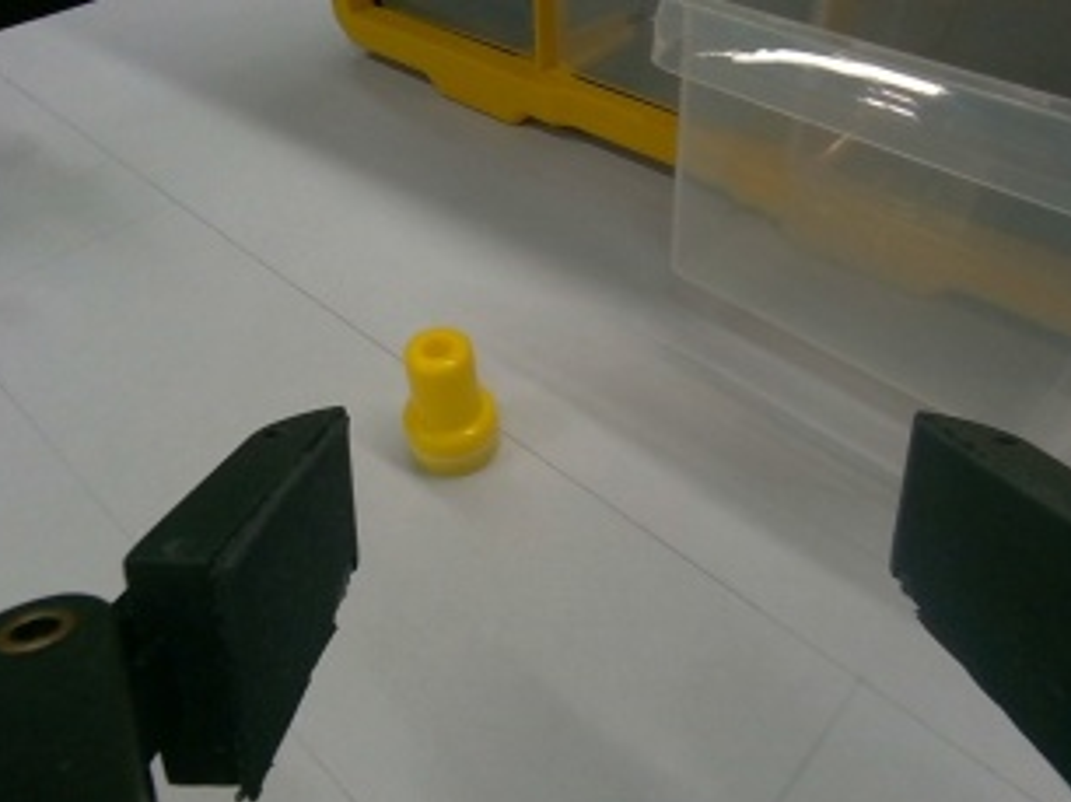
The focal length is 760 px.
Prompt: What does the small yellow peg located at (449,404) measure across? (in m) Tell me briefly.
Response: The small yellow peg located at (449,404) has a width of 0.024 m.

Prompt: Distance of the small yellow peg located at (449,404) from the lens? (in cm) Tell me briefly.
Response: Looking through the camera, the small yellow peg located at (449,404) is about 19.6 cm away.

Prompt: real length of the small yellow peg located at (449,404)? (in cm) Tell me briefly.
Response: At its longest, the small yellow peg located at (449,404) measures roughly 4.1 cm.

